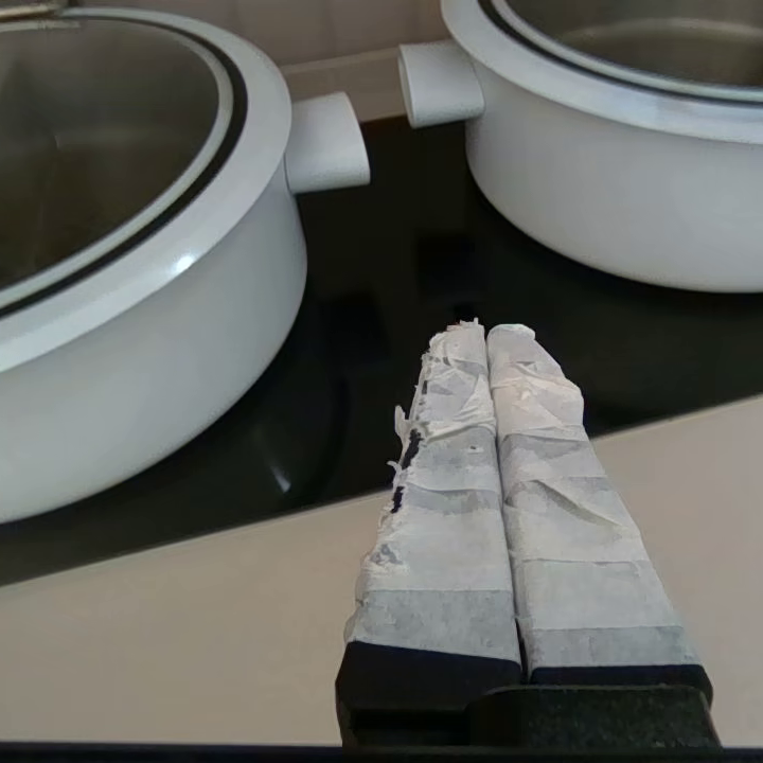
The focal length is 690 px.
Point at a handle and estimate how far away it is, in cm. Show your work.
Position in the image: (443, 93)
Endpoints: (402, 88), (476, 75)
Span in pixels = √((476 - 402)² + (88 - 75)²) = 75 px
Physical span ≈ 4.3 cm
Distance = focal length · physical span / span in pixels = 690 · 4.3 / 75 = 39.6 cm
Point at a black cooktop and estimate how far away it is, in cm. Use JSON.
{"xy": [424, 263], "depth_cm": 44.0}
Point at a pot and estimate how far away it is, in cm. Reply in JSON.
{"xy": [721, 144], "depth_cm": 33.1}
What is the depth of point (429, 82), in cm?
39.2
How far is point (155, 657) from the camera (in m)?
0.285
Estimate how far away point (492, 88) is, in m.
0.382
